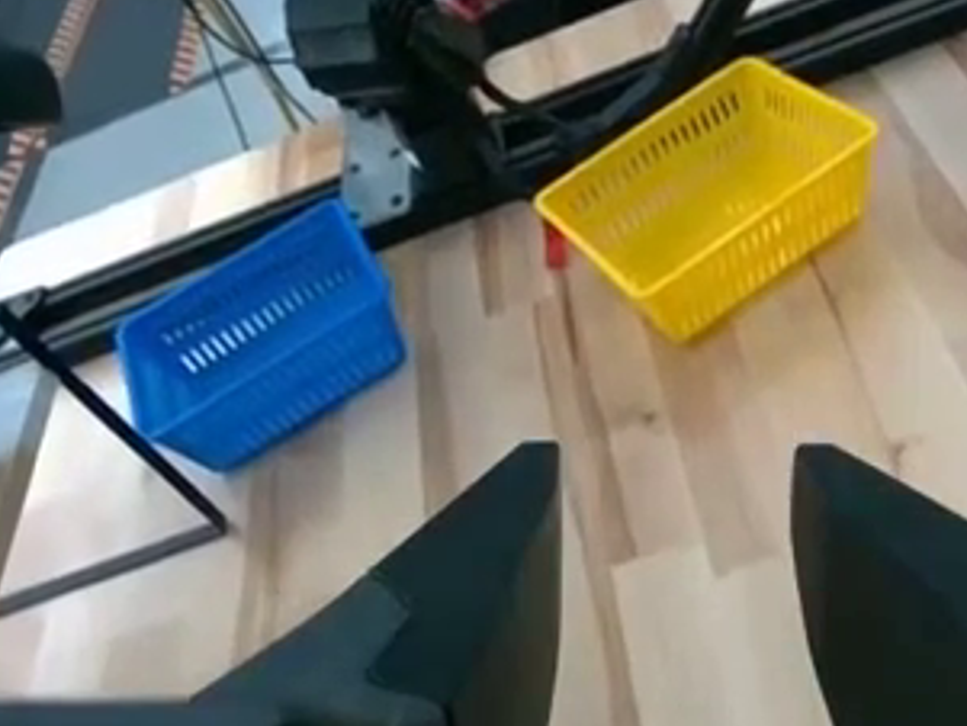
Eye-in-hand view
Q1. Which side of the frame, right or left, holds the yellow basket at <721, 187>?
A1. right

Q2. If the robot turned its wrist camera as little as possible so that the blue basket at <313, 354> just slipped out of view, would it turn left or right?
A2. right

